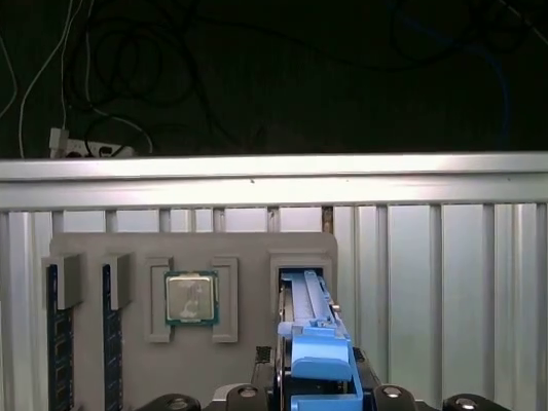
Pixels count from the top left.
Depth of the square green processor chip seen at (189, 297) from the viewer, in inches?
11.1 inches
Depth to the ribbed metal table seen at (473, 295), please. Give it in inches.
11.6 inches
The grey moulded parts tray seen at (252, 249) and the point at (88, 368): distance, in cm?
14.7 centimeters
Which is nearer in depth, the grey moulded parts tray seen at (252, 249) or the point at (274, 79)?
the grey moulded parts tray seen at (252, 249)
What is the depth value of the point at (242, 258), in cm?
29.1 centimeters
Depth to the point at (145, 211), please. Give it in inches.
11.9 inches
